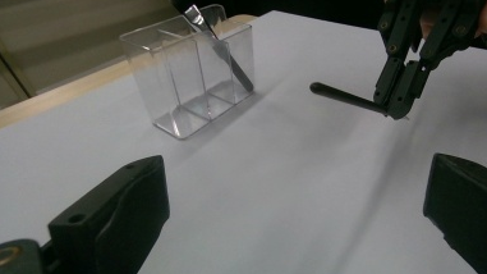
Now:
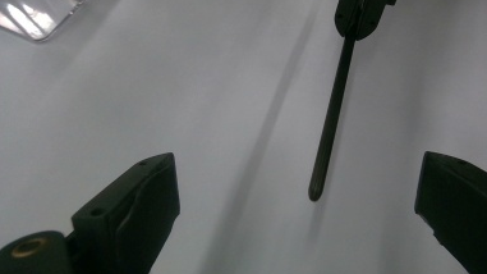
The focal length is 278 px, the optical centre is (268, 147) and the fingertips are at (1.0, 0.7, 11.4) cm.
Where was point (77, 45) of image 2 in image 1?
[201, 144]
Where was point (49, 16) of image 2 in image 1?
[189, 128]
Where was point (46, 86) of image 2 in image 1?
[177, 164]
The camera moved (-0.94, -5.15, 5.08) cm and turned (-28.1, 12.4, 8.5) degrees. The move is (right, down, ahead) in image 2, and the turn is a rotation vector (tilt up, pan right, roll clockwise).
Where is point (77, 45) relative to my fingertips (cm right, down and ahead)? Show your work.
In image 1: (201, 144)
Lens distortion: small
Without the rotation = (201, 144) rotated by (28.1, -12.4, -8.5) degrees = (106, 6)
Shift in y = 6 − 45 = -39 px
Pixels from centre = 6 − 147 = -141 px
Depth = (focal length × move down − pixels from centre × move ahead) ÷ shift = (278 × (-5.15) − (-141) × 5.08) ÷ (-39) = (-1431.7 − (-716.28)) ÷ (-39) = -715.42 ÷ (-39) = 18.3 cm
Right of the camera ≈ -12.8 cm
Down from the camera ≈ -6.8 cm
From the fingertips = (right, down, depth) − fingertips = (-12.8, -6.8, 18.3) − (1.0, 0.7, 11.4) = (-13.8, -7.5, 6.9) cm
If I closed now, would that point be between the fingertips? no
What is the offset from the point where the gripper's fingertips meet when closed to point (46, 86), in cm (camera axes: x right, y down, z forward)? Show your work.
In image 1: (177, 164)
Lens distortion: small
Without the rotation = (177, 164) rotated by (28.1, -12.4, -8.5) degrees = (84, 36)
Shift in y = 36 − 86 = -50 px
Pixels from centre = 36 − 147 = -111 px
Depth = (focal length × move down − pixels from centre × move ahead) ÷ shift = (278 × (-5.15) − (-111) × 5.08) ÷ (-50) = (-1431.7 − (-563.88)) ÷ (-50) = -867.82 ÷ (-50) = 17.4 cm
Right of the camera ≈ -14.1 cm
Down from the camera ≈ -3.8 cm
From the fingertips = (right, down, depth) − fingertips = (-14.1, -3.8, 17.4) − (1.0, 0.7, 11.4) = (-15.1, -4.5, 6.0) cm
If I closed now, would that point be between the fingertips? no
